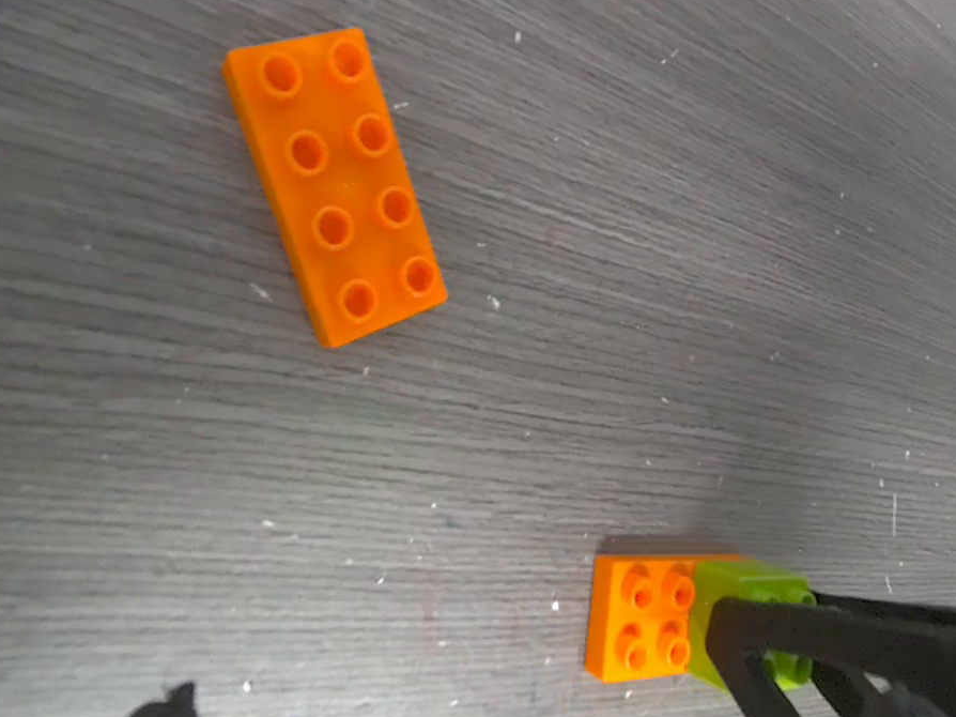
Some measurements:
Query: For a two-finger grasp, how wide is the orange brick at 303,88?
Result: About 32 millimeters
